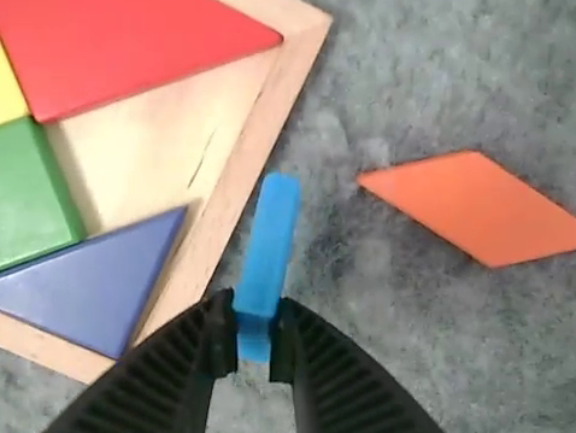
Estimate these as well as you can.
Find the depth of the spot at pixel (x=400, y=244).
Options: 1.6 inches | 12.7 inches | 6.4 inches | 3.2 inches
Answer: 6.4 inches
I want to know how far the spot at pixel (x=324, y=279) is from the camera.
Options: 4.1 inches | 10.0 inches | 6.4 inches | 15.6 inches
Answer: 6.4 inches
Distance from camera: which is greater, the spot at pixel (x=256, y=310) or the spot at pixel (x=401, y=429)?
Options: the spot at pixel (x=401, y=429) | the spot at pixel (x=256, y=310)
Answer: the spot at pixel (x=256, y=310)
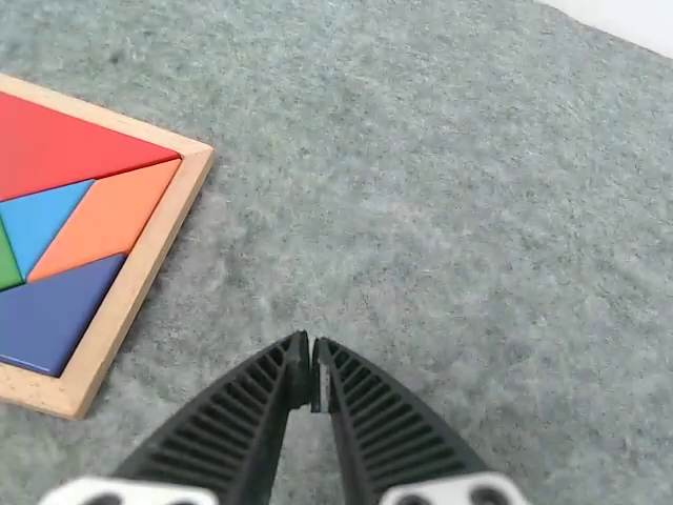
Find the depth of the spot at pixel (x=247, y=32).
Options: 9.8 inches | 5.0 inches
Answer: 9.8 inches
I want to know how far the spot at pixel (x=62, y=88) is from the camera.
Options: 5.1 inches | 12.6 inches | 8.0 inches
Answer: 8.0 inches
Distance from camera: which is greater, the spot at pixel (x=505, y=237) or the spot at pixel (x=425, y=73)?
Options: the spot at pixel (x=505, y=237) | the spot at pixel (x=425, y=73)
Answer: the spot at pixel (x=425, y=73)
